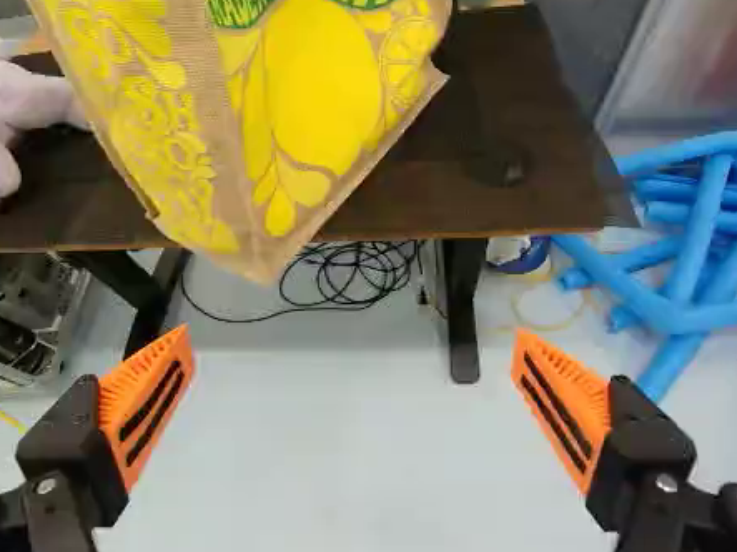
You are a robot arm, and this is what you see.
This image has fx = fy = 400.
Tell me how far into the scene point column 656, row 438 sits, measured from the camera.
4.7 inches
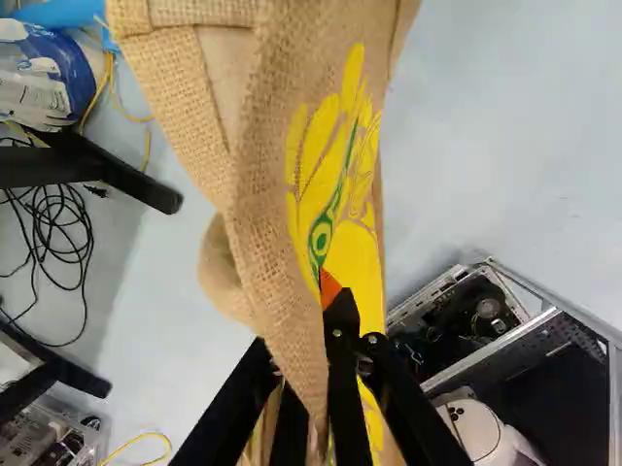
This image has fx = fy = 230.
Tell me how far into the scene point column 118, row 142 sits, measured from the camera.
25.7 inches
